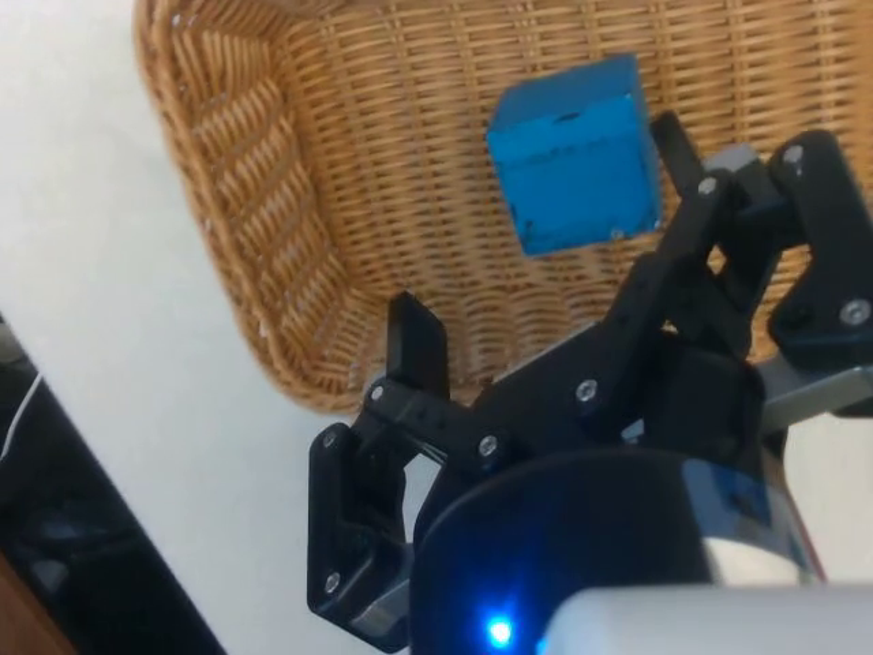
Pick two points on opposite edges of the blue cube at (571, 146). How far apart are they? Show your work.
True span ≈ 6.5 cm
Opposite edges: (556, 75), (593, 242)
Span in pixels = √((593 - 556)² + (242 - 75)²) = 171 px
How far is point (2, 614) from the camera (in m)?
0.673
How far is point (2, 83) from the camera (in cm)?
38.6
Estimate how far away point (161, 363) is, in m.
0.466
